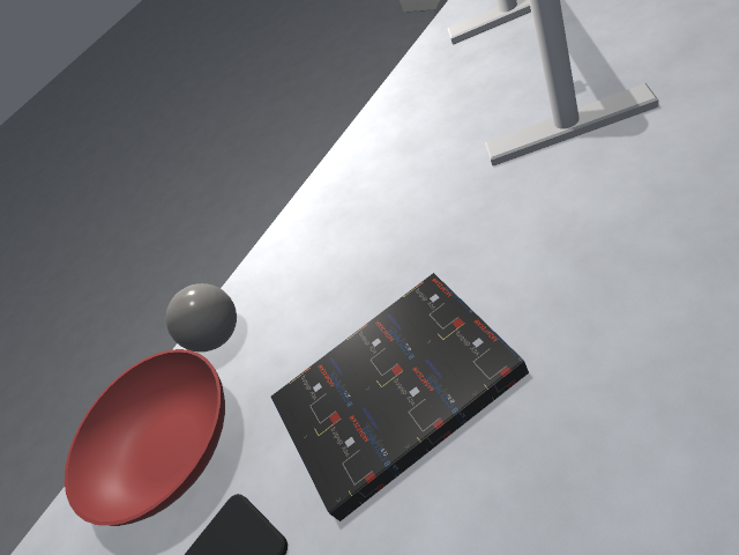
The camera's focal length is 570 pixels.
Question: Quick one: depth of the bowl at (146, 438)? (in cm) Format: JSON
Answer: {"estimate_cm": 53.0}

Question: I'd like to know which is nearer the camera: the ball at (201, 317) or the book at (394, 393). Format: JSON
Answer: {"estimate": "book"}

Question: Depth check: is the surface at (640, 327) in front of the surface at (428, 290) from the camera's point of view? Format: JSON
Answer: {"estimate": true}

